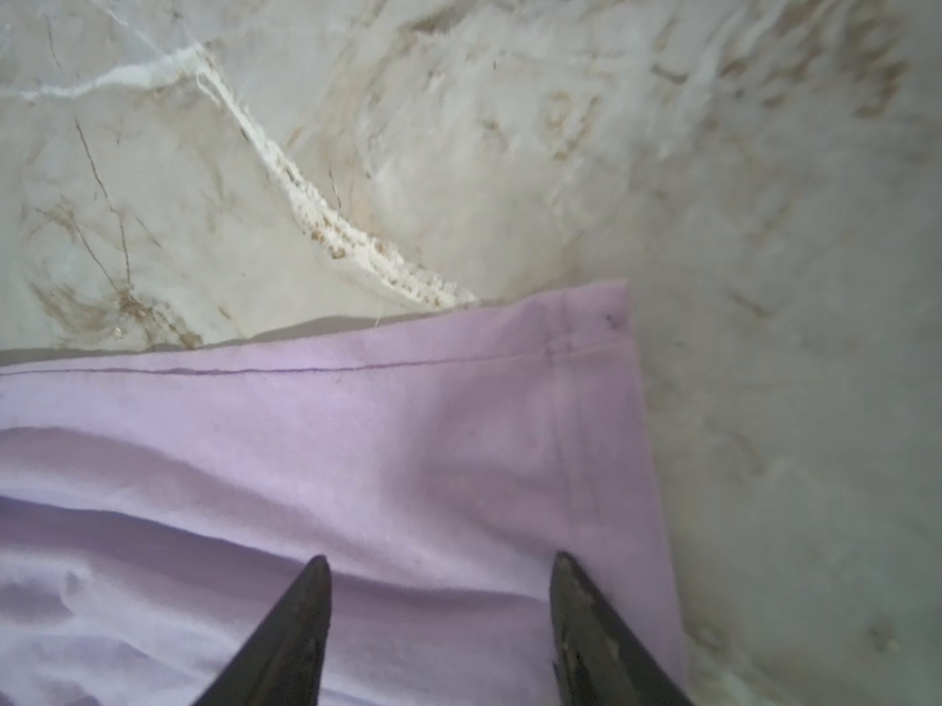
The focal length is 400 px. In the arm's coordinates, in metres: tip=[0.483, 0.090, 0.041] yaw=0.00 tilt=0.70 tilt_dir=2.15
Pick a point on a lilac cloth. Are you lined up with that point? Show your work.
Lilac cloth: pixel (118, 498)
Going straight down, the gripper lands at: (459, 552)
Error right in the picture: about -0.141 m
Error up in the picture: about 0.003 m
Picture right, in the arm's axes = (cos(yaw), sin(yaw)) = (cos(0.00), sin(0.00)) = (1.000, 0.000)
Picture up, in the arm's axes = (-sin(yaw), cos(yaw)) = (0.000, 1.000)
Move = error right * picture right + error up * picture up = -0.141 * (1.000, 0.000) + 0.003 * (0.000, 1.000) = (-0.141, 0.003) m
New position = tip + move = (0.483, 0.090) + (-0.141, 0.003) = (0.342, 0.093) m
Distance to move = sqrt((-0.141)^2 + 0.003^2) = 0.141 m
Lined up (within 0.02 m)? 0.141 >= 0.02, so no
